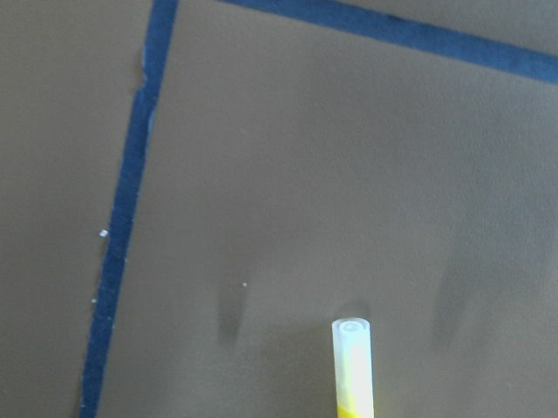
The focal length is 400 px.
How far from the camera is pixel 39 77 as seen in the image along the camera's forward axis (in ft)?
0.514

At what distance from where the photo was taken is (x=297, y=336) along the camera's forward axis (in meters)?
0.171

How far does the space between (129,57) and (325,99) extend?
0.253 ft

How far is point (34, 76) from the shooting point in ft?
0.515

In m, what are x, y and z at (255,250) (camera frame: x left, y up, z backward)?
(0.010, -0.018, -0.166)

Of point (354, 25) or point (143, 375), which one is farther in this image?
point (143, 375)

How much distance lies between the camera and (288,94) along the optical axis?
0.509 feet

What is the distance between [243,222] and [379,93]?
0.240 ft

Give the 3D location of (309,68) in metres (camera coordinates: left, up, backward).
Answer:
(-0.011, 0.053, -0.153)

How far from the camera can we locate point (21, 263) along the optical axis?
0.170 metres

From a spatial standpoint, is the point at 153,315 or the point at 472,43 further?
the point at 153,315

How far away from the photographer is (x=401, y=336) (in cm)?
16.9

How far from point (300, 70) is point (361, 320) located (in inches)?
4.10

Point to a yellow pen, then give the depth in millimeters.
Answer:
[354,369], 169 millimeters

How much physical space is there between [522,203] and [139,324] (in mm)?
165

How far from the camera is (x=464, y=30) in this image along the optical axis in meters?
0.150

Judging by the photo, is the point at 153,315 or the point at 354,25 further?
the point at 153,315

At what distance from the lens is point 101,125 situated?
16.0cm
